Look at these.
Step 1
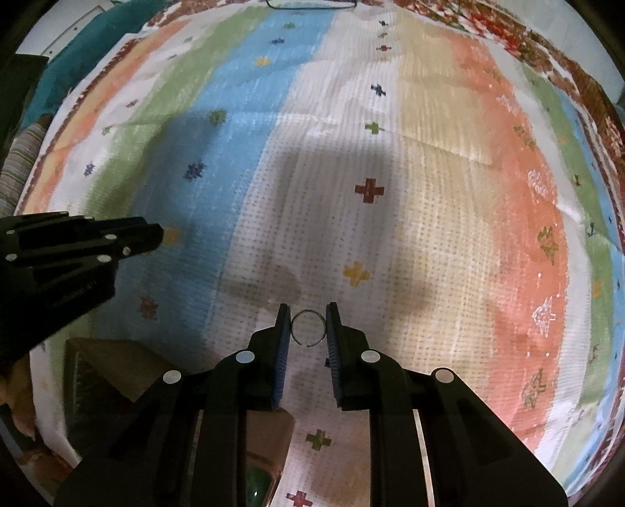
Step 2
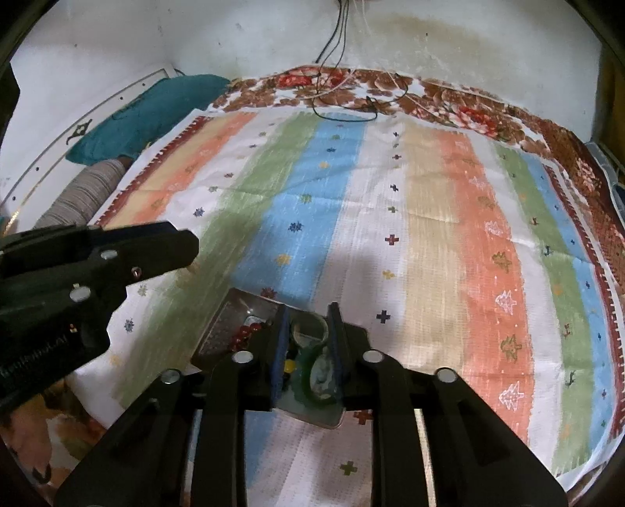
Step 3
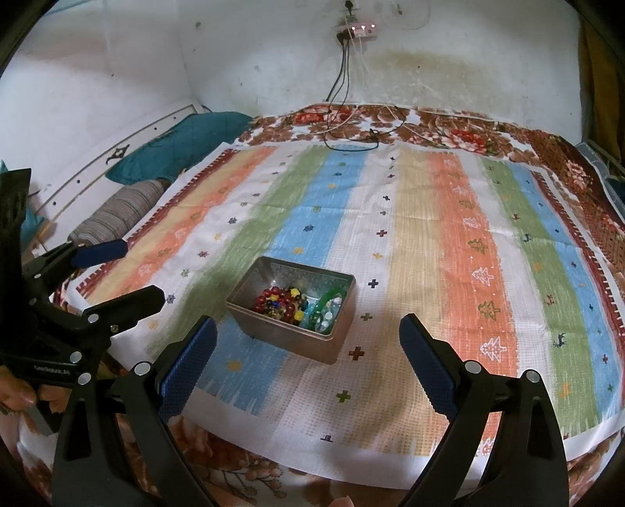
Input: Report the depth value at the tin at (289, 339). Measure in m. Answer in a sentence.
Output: In this image, the depth of the tin at (289, 339) is roughly 0.264 meters.
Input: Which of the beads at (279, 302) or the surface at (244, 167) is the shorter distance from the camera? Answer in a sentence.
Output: When the beads at (279, 302) and the surface at (244, 167) are compared by distance to the camera, the closer is the beads at (279, 302).
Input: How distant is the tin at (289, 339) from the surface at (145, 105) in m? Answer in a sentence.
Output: The straight-line distance between the surface at (145, 105) and the tin at (289, 339) is 1.320 meters.
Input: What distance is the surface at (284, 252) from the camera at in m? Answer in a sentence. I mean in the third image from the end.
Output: The distance from the camera to the surface at (284, 252) is 0.151 meters.
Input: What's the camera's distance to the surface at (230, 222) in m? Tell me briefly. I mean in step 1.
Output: The surface at (230, 222) is at a depth of 0.159 meters.
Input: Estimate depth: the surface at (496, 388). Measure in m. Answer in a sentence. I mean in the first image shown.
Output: The surface at (496, 388) lies at roughly 0.119 meters from the camera.
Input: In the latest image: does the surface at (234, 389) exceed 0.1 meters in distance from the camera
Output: Yep.
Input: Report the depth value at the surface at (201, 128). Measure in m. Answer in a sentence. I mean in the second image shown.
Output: The surface at (201, 128) has a depth from the camera of 0.651 meters.
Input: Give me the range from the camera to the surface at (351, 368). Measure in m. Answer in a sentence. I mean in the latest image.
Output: The camera sees the surface at (351, 368) at a depth of 0.257 meters.
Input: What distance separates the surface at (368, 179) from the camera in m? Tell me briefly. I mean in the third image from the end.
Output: The surface at (368, 179) is at a depth of 0.160 meters.
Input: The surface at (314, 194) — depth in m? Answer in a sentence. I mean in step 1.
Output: The camera is separated from the surface at (314, 194) by 0.159 meters.
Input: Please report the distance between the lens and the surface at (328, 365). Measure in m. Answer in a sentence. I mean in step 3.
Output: The picture puts the surface at (328, 365) at a depth of 0.266 meters.
